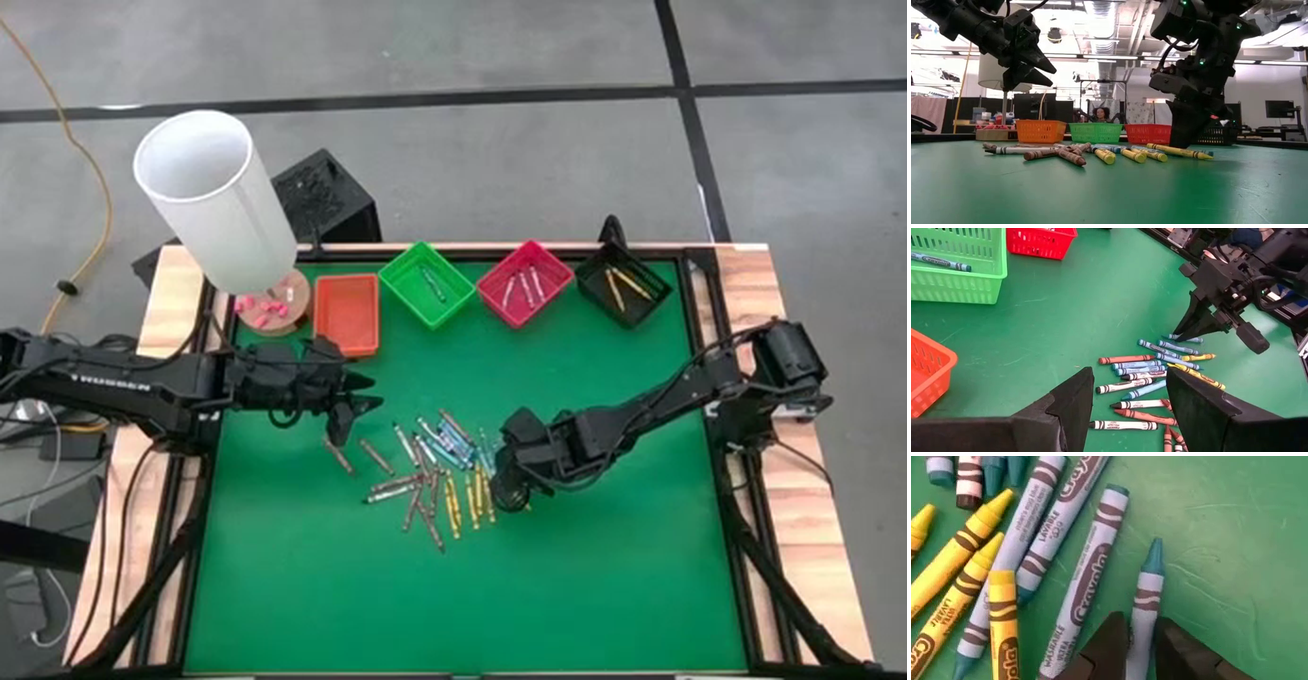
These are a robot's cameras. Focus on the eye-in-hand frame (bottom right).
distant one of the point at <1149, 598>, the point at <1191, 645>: The point at <1149, 598>
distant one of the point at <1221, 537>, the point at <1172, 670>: The point at <1221, 537>
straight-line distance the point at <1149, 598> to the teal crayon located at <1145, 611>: 0.004 meters
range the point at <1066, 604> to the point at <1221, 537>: 0.054 meters
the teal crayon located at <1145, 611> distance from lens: 0.104 meters
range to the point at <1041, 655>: 0.113 meters
